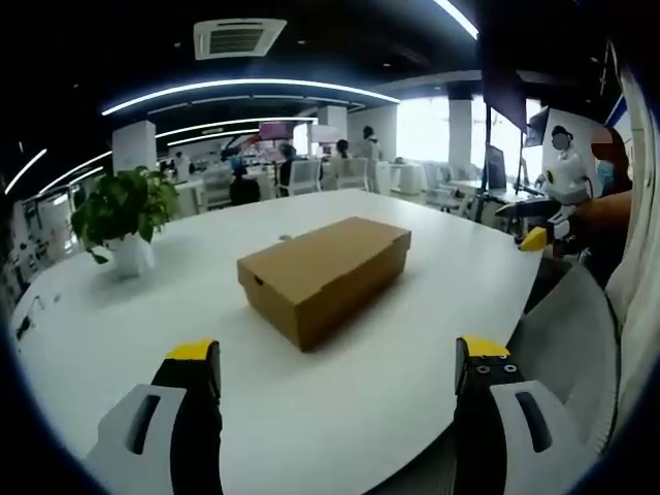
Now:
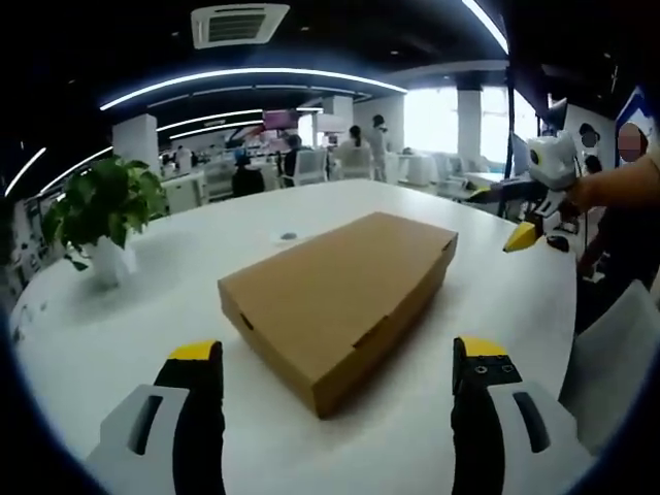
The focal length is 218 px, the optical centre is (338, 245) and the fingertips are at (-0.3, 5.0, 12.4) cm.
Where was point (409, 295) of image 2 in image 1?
[362, 266]
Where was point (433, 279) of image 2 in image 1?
[388, 263]
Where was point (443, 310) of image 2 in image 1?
[400, 289]
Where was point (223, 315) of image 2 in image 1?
[238, 284]
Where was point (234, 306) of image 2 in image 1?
[249, 274]
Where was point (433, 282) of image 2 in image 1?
[389, 265]
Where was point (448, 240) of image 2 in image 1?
[399, 235]
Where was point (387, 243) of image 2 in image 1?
[353, 237]
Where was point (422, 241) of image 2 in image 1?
[379, 236]
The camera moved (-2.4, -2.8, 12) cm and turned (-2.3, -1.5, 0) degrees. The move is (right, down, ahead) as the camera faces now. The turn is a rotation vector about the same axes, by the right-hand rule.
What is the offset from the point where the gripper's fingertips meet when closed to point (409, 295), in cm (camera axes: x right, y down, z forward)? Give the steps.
Same point in image 1: (362, 266)
Lens distortion: too large to triangulate
Depth ≈ 18.8 cm
Right of the camera ≈ 6.5 cm
Down from the camera ≈ 4.5 cm
Offset = (right, down, depth) - fingertips = (6.5, 4.5, 18.8) - (-0.3, 5.0, 12.4) = (6.8, -0.5, 6.4) cm
Between the fingers? no
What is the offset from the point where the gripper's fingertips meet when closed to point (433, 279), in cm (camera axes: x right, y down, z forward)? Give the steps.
Same point in image 1: (388, 263)
Lens distortion: too large to triangulate
Depth ≈ 25.5 cm
Right of the camera ≈ 12.1 cm
Down from the camera ≈ 4.3 cm
Offset = (right, down, depth) - fingertips = (12.1, 4.3, 25.5) - (-0.3, 5.0, 12.4) = (12.4, -0.7, 13.1) cm
Between the fingers? no
